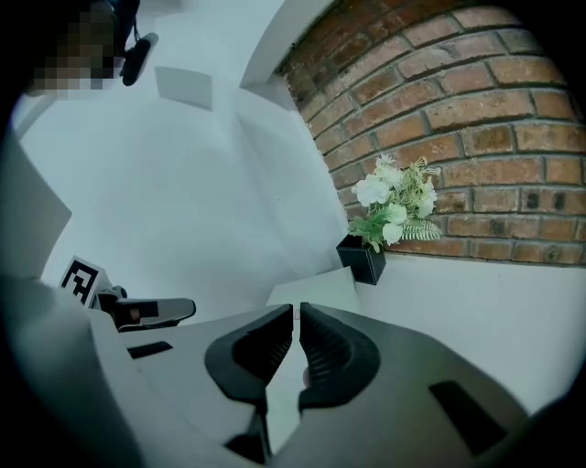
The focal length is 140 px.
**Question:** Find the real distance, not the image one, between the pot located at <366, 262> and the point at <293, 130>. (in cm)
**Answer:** 45.1

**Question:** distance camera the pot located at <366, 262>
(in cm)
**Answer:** 31.1

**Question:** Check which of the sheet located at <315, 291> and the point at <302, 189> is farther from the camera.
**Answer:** point at <302, 189>

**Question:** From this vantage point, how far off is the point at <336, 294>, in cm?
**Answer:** 29.6

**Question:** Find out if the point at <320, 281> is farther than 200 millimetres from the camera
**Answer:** Yes

